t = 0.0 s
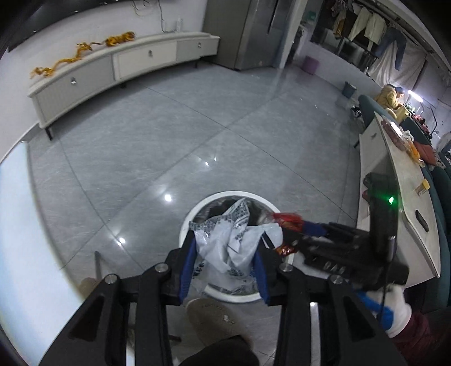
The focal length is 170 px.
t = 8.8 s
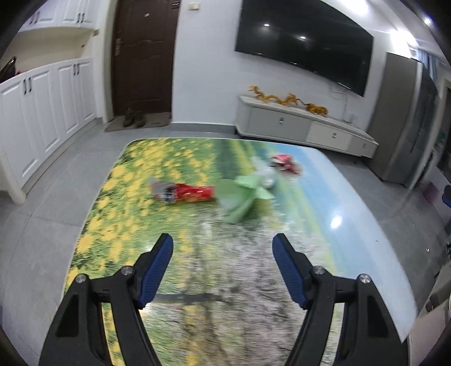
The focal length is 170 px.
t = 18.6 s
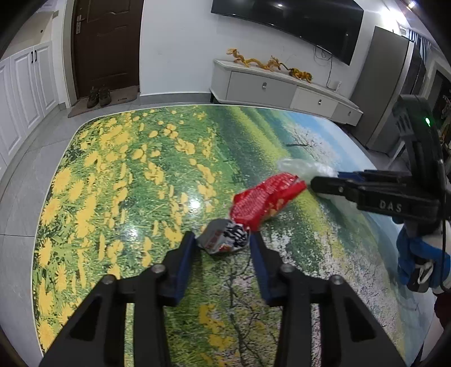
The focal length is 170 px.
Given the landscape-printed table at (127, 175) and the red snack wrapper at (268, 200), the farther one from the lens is the landscape-printed table.
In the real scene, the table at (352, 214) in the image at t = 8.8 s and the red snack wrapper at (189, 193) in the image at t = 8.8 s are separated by 333 millimetres, point to point.
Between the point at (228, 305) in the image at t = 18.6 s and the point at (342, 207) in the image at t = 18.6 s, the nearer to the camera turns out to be the point at (228, 305) in the image at t = 18.6 s.
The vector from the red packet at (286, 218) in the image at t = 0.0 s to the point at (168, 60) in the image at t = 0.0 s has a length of 1579 millimetres.
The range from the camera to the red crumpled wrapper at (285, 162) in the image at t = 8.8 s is 357 millimetres.
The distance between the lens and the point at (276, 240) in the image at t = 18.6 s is 141 millimetres.
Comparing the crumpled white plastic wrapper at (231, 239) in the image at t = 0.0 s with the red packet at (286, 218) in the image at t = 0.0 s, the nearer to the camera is the crumpled white plastic wrapper.
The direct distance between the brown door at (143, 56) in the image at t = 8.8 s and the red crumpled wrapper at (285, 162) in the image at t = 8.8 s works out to 2197 millimetres.
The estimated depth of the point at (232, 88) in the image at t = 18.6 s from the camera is 1072 millimetres.
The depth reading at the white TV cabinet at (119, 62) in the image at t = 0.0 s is 799 millimetres.
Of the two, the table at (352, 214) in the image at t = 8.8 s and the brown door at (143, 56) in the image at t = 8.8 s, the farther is the brown door.
